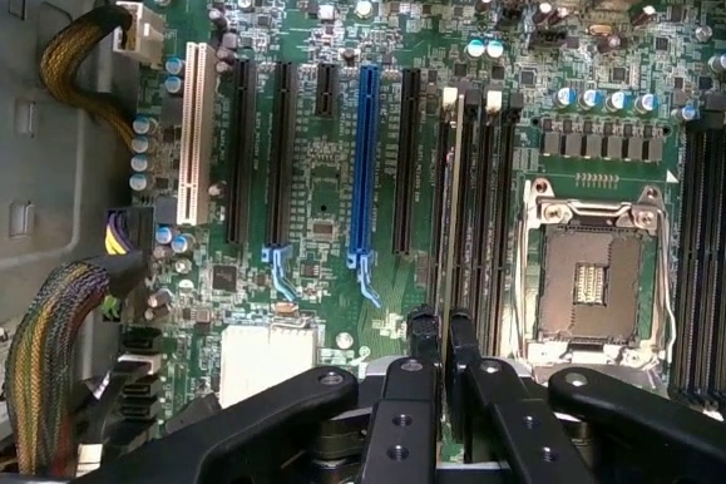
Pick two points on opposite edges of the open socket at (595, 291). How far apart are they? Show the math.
True size ≈ 8.2 cm
Edges: (592, 200), (599, 363)
Size in the image = √((599 − 592)² + (363 − 200)²) = 163 px
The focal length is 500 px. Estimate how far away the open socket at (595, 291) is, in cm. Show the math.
Depth = focal length × true size ÷ size in the image = 500 × 8.2 ÷ 163 = 25.2 cm
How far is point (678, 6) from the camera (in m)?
0.247
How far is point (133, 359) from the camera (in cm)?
24.1
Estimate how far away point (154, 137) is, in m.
0.244
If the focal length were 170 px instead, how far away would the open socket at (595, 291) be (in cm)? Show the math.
Depth = focal length × true size ÷ size in the image = 170 × 8.2 ÷ 163 = 8.6 cm
